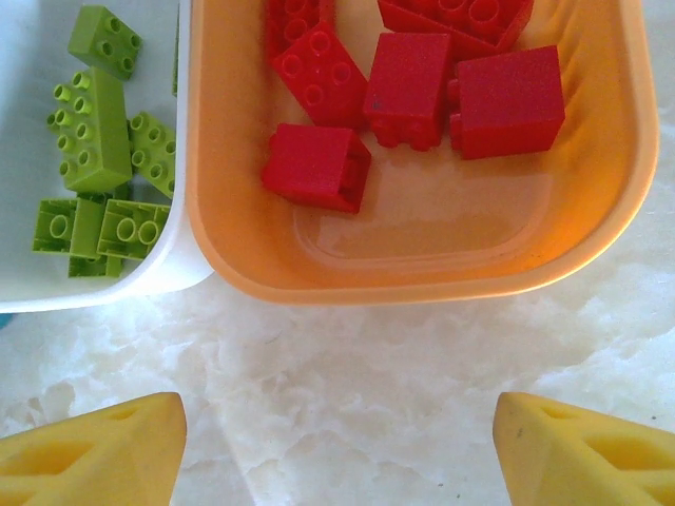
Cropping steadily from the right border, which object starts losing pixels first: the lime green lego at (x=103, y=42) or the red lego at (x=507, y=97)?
The red lego
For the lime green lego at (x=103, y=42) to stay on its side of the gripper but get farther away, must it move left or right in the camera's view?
Left
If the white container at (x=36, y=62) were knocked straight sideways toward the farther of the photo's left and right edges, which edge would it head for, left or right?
Right
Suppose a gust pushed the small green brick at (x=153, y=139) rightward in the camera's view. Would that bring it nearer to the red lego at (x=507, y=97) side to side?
Yes
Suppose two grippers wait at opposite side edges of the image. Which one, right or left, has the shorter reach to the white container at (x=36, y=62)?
Left
